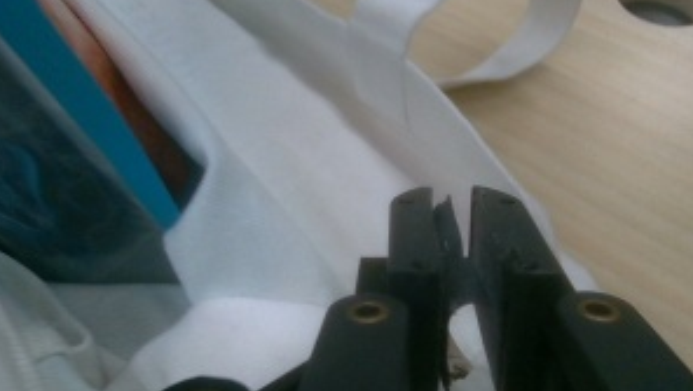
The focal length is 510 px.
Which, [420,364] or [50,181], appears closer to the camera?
[420,364]

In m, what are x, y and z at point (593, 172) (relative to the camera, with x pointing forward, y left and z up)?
(0.200, -0.102, 0.010)

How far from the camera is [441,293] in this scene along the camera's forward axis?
3.04 inches

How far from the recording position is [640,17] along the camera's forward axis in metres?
0.270

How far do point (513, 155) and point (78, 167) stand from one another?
0.519ft

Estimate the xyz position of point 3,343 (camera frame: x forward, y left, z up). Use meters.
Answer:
(0.120, 0.075, -0.032)

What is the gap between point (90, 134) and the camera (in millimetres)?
117

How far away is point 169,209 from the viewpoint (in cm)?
13.4

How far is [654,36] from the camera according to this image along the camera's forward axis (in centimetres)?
24.1

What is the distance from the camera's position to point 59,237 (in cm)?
15.7

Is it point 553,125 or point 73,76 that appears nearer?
point 73,76

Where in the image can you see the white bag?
[296,204]

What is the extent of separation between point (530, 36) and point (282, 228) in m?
0.161

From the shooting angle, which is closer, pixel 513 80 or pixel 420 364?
pixel 420 364

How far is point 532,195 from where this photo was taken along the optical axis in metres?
0.198

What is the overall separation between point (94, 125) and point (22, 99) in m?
0.015

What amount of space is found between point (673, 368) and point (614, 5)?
25.9 cm

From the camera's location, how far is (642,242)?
0.179 m
